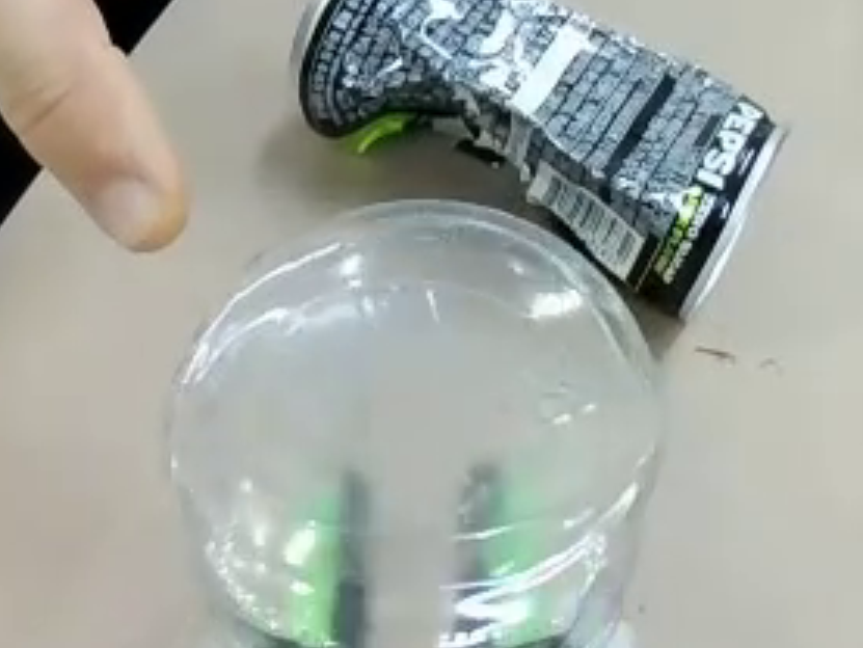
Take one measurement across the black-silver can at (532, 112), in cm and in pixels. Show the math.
True size: about 10.8 cm
Edge pixels: (316, 2), (743, 221)
Size in the image = sqrt((743 - 316)^2 + (221 - 2)^2) = 480 px
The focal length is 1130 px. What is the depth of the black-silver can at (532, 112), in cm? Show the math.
Depth = focal length * true size / size in the image = 1130 * 10.8 / 480 = 25.4 cm
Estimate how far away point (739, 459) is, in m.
0.24
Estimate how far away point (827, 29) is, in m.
0.36
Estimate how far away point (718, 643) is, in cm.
20.6
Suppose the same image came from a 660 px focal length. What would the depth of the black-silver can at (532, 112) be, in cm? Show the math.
Depth = focal length * true size / size in the image = 660 * 10.8 / 480 = 14.9 cm
